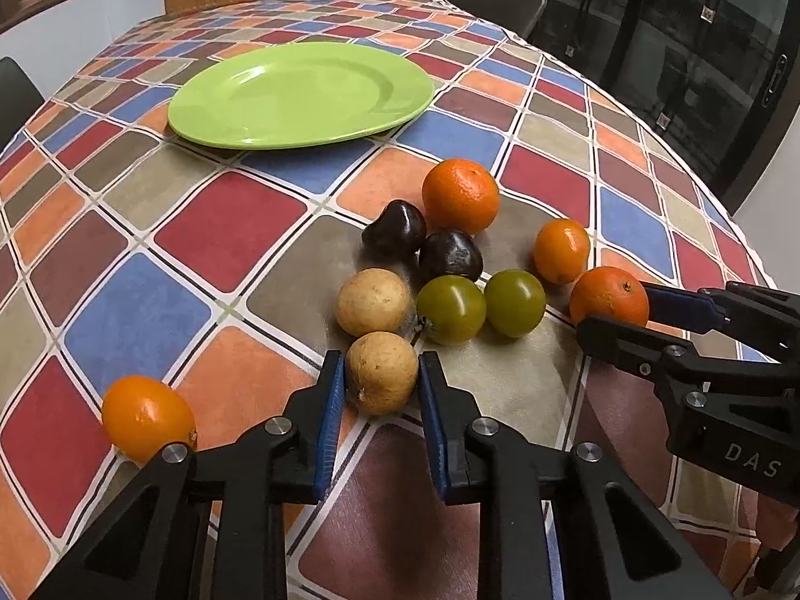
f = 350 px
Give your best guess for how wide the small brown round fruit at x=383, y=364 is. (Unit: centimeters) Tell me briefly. That'd be about 2.3cm.
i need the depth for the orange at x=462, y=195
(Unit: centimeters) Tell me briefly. Approximately 15.8cm.
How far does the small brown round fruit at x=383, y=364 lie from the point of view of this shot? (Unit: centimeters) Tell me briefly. That's 10.8cm.
